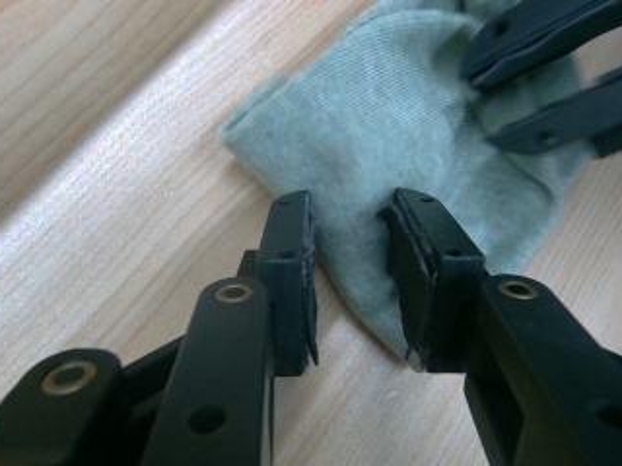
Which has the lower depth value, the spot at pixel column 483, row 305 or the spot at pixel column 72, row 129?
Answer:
spot at pixel column 483, row 305
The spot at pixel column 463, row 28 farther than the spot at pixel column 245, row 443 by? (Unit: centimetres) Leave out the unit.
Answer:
6.2
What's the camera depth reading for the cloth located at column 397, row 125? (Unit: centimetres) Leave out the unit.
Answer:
10.0
